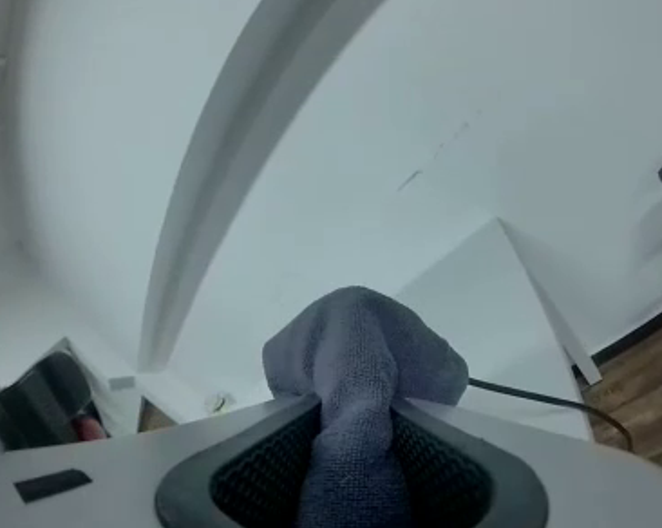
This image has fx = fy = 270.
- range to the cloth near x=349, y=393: 10 centimeters.
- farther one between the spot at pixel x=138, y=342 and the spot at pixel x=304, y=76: The spot at pixel x=138, y=342.
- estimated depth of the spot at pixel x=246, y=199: 86 centimeters.
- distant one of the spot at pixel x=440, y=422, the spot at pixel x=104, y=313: The spot at pixel x=104, y=313.
